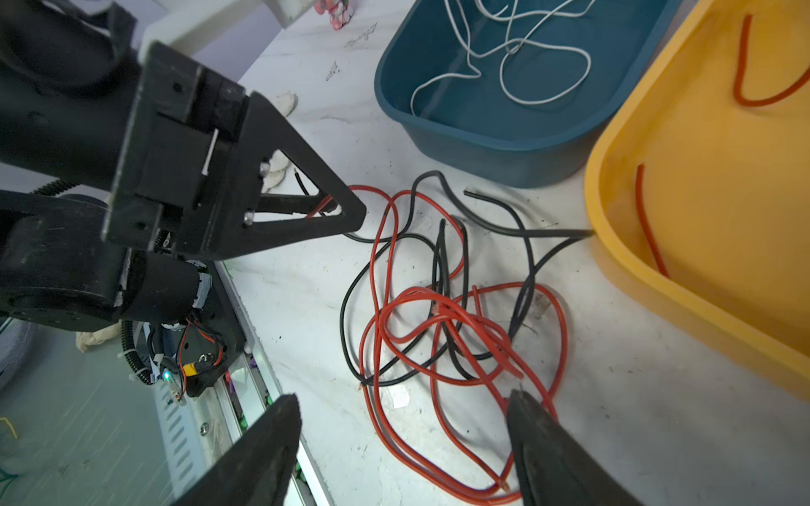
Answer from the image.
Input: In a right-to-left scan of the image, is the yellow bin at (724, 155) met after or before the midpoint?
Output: before
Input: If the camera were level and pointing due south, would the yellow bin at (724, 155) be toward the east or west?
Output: west
